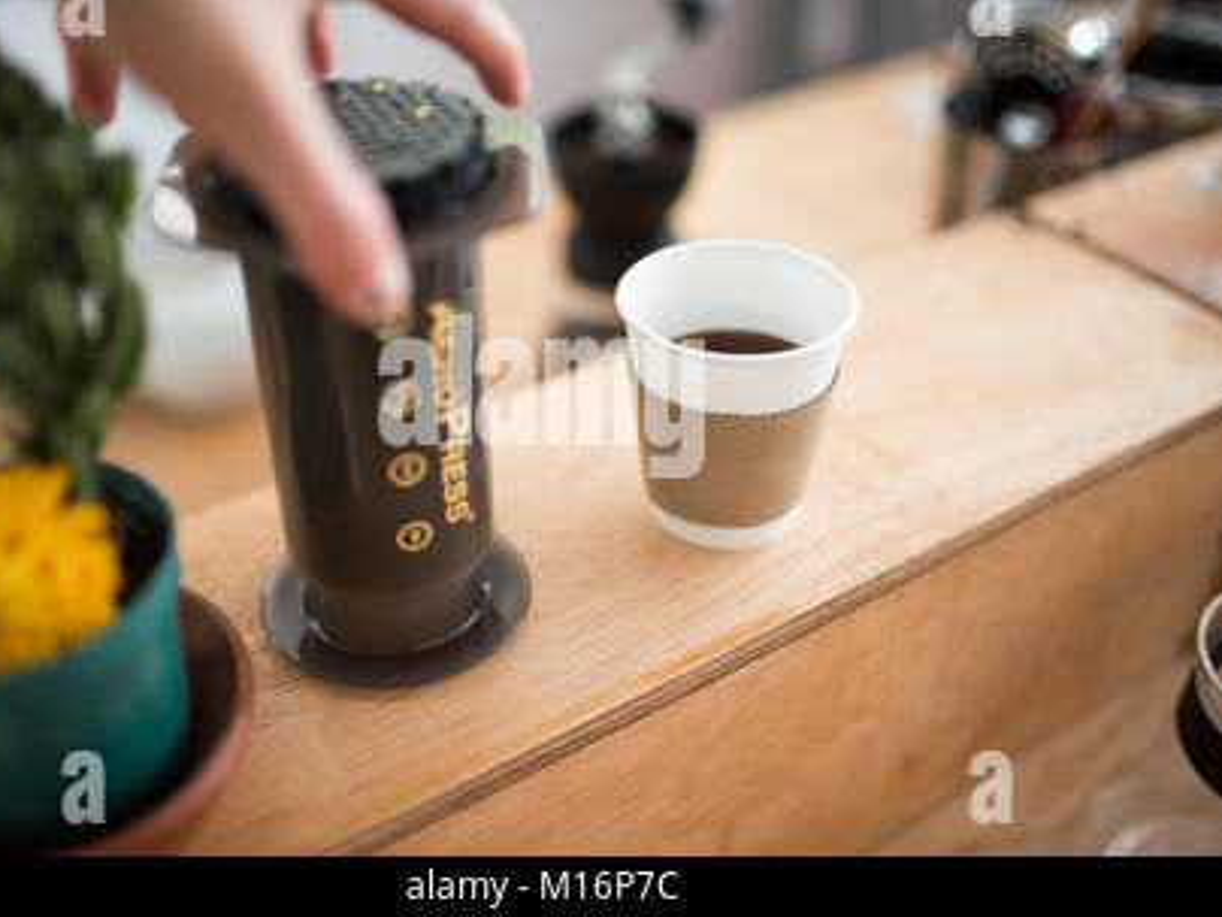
**For a two-finger grasp, how wide is the paper coffee cup at (733, 397)?**
6.5 cm.

**From end to end, how long is the aeropress coffee maker at (382, 394)?**
17.3 cm.

**wondering how long the paper coffee cup at (733, 397) is**
10.1 cm.

**What's the length of the vector from the paper coffee cup at (733, 397) to the aeropress coffee maker at (382, 394)?**
11.8 cm.

